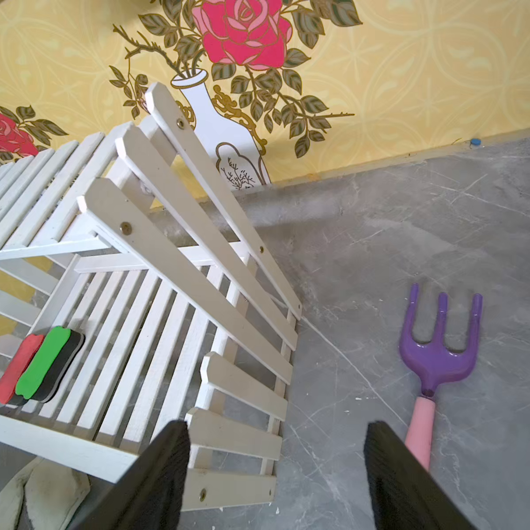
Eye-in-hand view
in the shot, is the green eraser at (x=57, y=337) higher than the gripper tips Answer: yes
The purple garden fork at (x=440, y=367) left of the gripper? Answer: no
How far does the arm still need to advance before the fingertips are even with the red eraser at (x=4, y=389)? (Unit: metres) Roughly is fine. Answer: 0.16 metres
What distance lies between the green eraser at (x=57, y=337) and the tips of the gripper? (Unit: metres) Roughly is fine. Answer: 0.33 metres
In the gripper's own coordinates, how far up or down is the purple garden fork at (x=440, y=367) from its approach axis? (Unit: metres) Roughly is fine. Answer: down by 0.13 metres
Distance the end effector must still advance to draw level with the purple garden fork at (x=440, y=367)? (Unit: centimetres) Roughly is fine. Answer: 17 centimetres
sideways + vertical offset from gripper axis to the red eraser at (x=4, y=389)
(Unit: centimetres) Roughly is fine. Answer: left by 29 centimetres, then down by 16 centimetres
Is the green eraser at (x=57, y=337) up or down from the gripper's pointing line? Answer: down
